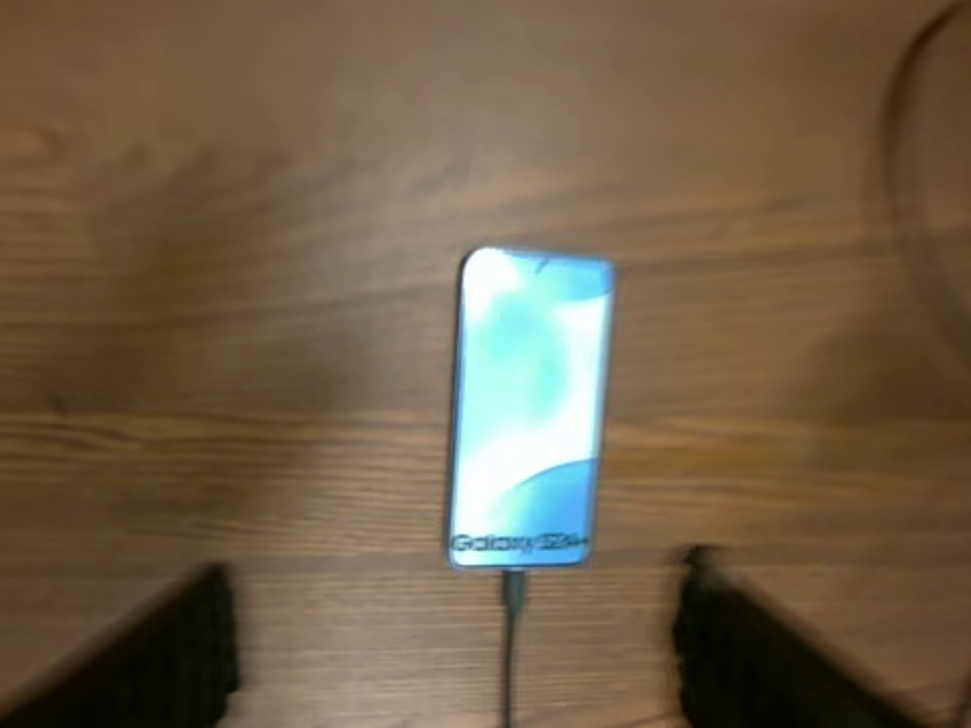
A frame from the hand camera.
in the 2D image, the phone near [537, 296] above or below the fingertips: above
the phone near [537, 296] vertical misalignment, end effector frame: down by 4.2 centimetres
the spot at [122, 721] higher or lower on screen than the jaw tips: lower
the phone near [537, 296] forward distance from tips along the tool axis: 23.5 centimetres
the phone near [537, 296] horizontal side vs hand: right
